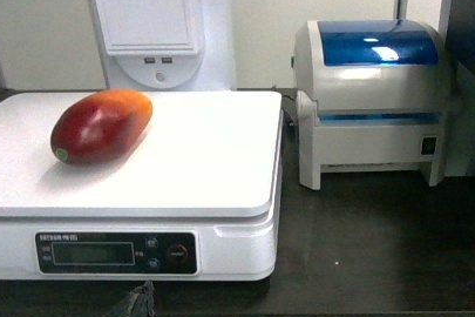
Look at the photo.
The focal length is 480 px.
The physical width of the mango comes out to 7.7 centimeters.
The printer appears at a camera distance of 49.6 centimeters.
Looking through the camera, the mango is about 39.9 centimeters away.
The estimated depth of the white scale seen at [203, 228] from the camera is 37.6 centimeters.
